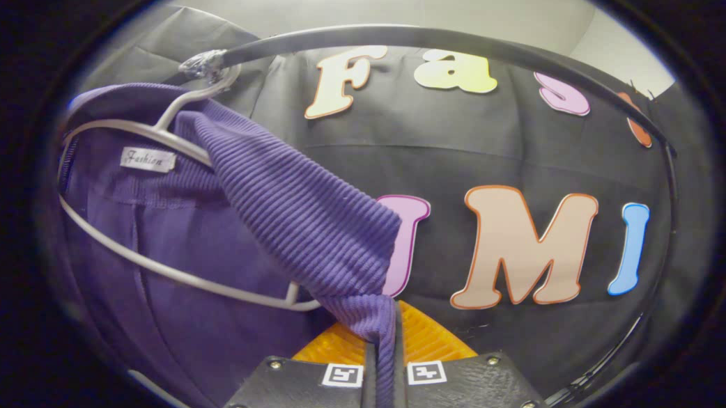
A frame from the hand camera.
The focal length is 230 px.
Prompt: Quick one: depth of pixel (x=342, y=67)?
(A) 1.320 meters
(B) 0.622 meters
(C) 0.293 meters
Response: B

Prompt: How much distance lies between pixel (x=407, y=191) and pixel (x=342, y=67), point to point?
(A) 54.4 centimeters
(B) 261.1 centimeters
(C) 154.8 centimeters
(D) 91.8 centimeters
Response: A

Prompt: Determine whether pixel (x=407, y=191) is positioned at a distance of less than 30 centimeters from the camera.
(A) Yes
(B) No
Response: B

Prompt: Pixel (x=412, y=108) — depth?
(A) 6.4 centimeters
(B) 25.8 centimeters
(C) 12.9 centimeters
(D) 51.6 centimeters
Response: D

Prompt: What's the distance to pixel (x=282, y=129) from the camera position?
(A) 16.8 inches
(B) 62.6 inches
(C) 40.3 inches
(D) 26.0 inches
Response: D

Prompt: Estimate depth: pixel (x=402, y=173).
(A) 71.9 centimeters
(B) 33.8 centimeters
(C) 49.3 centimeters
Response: C

